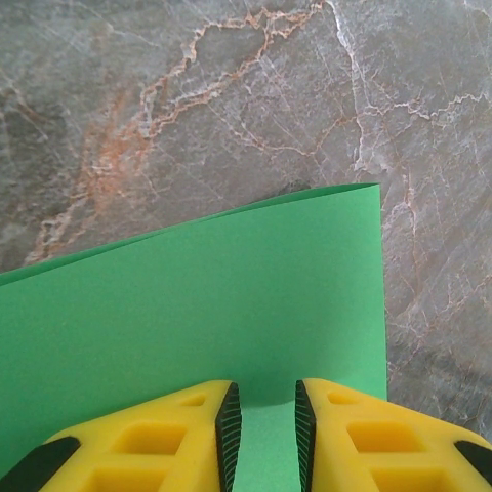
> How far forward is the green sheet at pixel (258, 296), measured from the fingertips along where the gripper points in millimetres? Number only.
7
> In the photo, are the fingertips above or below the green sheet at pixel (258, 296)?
below
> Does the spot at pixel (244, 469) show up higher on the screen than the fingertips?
no
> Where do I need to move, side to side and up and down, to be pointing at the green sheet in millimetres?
1 left; 23 up
